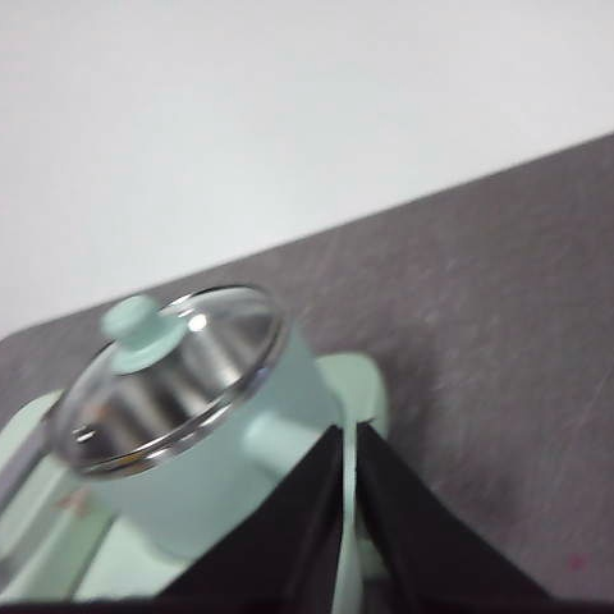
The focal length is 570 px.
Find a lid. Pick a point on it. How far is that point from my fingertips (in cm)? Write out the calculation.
Where the fingertips would meet: pixel (351, 443), depth ≈ 12.3 cm
Lid: pixel (181, 363), depth ≈ 34.1 cm
Ahead = object depth - fingertip depth = 34.1 - 12.3 = 21.8 cm
Right of the fingertips ≈ -9.9 cm
Down from the fingertips ≈ 0.5 cm
Distance = sqrt(ahead^2 + right^2 + down^2) = sqrt(21.8^2 + (-9.9)^2 + 0.5^2) = 23.9 cm
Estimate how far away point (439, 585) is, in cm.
6.8
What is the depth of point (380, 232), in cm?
72.4
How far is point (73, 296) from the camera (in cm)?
96.8
